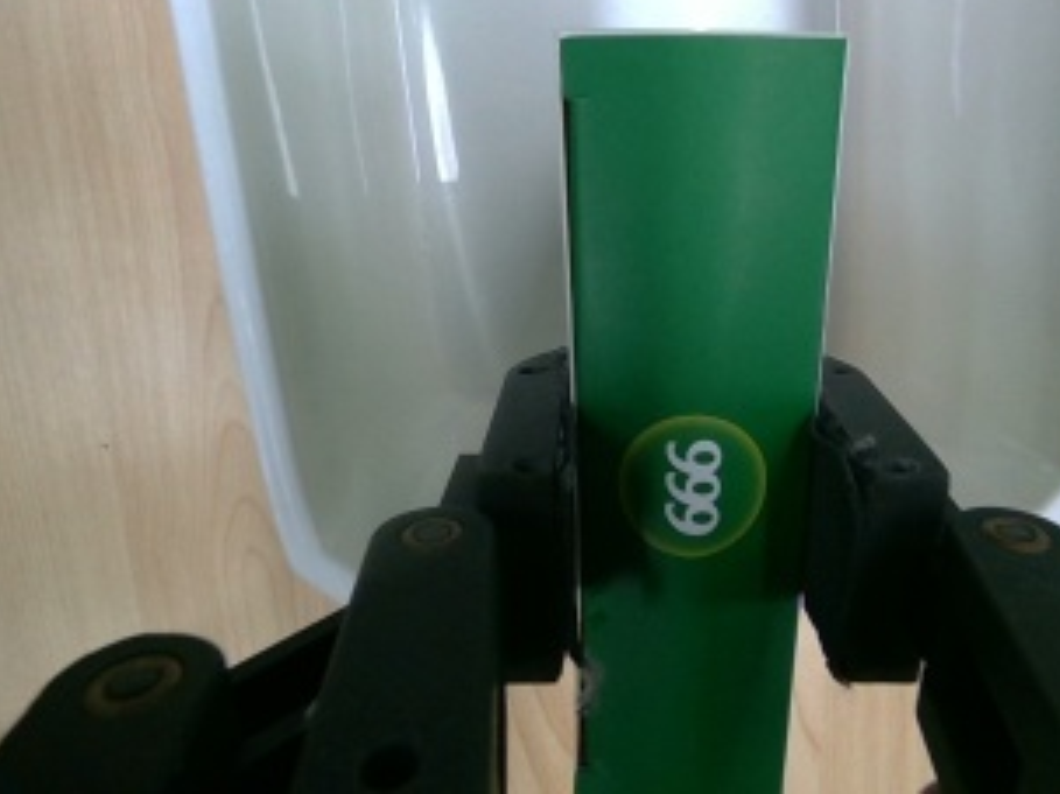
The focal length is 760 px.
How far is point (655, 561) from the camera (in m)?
0.093
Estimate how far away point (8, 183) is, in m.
0.255
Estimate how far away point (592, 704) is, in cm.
10.1
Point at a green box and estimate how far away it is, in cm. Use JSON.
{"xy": [701, 271], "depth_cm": 8.3}
